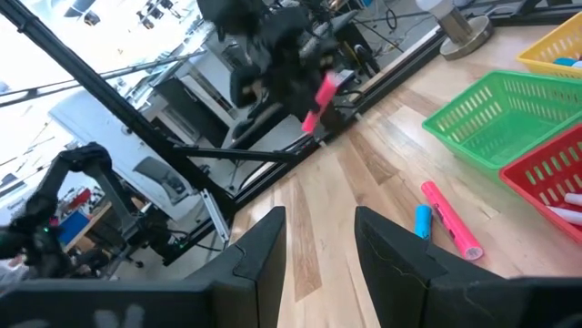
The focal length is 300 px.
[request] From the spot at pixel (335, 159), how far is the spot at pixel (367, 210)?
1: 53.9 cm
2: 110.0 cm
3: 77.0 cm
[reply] 1: 53.9 cm
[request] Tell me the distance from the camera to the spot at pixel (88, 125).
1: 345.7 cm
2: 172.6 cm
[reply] 1: 345.7 cm
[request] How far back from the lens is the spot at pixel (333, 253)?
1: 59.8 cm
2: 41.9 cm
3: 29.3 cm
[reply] 2: 41.9 cm
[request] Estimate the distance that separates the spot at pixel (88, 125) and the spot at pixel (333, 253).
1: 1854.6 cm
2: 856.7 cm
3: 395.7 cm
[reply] 3: 395.7 cm
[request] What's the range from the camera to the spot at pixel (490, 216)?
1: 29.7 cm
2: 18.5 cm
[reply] 1: 29.7 cm
